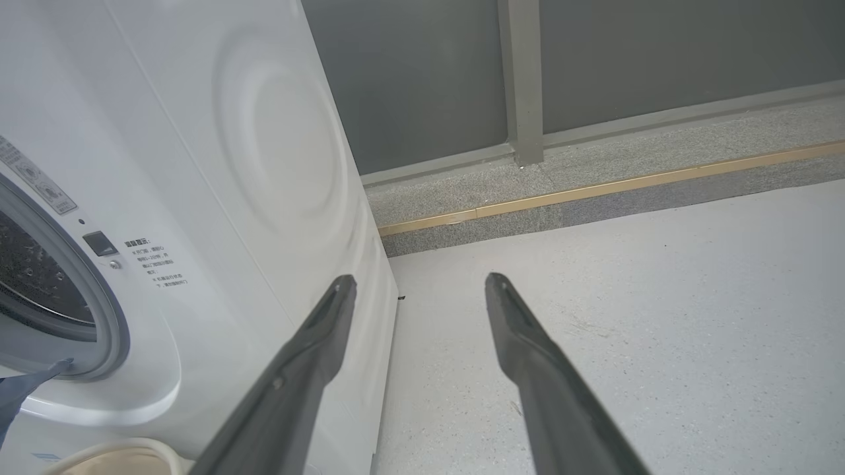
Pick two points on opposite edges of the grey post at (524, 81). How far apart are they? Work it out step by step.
True size ≈ 10.1 cm
Endpoints: (504, 82), (541, 81)
Apparent size = √((541 − 504)² + (82 − 81)²) = 37 px
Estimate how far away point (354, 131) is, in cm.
108.7
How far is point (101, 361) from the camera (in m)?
0.366
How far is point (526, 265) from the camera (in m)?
0.852
